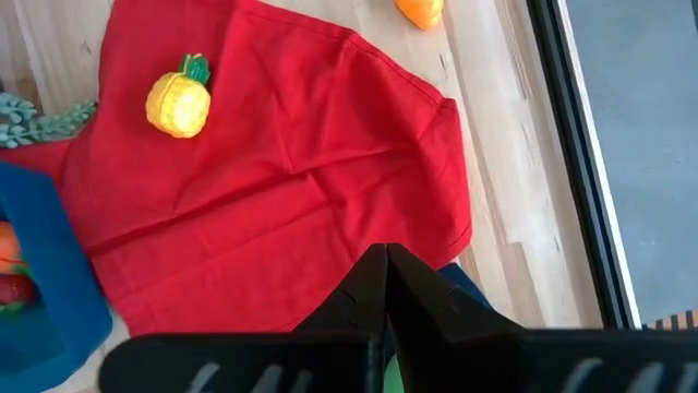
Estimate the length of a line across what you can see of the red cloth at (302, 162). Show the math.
True size ≈ 39.4 cm
Opposite edges: (42, 169), (463, 159)
Size in the image = sqrt((463 - 42)^2 + (169 - 159)^2) = 421 px
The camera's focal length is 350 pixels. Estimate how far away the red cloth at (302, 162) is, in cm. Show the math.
Depth = focal length * true size / size in the image = 350 * 39.4 / 421 = 32.8 cm
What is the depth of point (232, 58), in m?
0.34
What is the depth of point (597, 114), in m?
1.31
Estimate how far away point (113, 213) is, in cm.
32.7
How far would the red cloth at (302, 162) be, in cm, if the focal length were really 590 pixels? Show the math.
Depth = focal length * true size / size in the image = 590 * 39.4 / 421 = 55.2 cm
